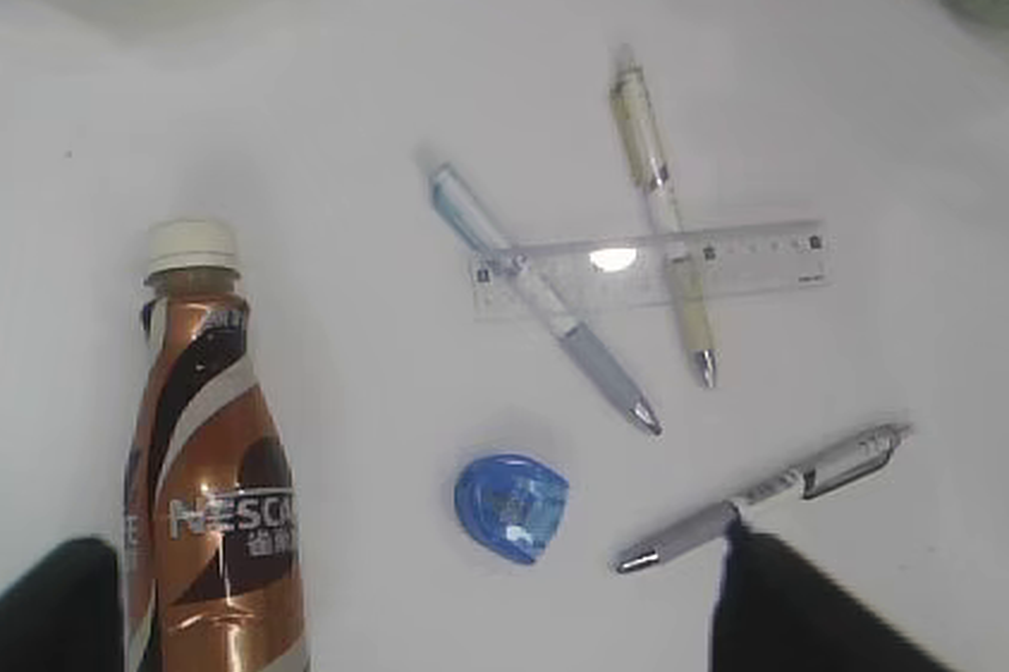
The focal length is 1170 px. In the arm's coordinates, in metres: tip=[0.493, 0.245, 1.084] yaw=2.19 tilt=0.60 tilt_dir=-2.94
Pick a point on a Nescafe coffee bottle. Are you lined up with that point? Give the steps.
Nescafe coffee bottle: pixel (216, 491)
Going straight down, the gripper lands at: (186, 548)
Error right in the picture ≈ 0.008 m
Error up in the picture ≈ 0.019 m
Picture right, in the arm's axes = (cos(yaw), sin(yaw)) = (cos(2.19), sin(2.19)) = (-0.580, 0.814)
Picture up, in the arm's axes = (-sin(yaw), cos(yaw)) = (-0.814, -0.580)
Move = error right × picture right + error up × picture up = 0.008 × (-0.580, 0.814) + 0.019 × (-0.814, -0.580) = (-0.020, -0.005) m
Target = tip + move = (0.493, 0.245) + (-0.020, -0.005) = (0.473, 0.240) m
Length of the move = √((-0.020)² + (-0.005)²) = 0.021 m
Lined up (within 0.02 m)? 0.021 ≥ 0.02, so no
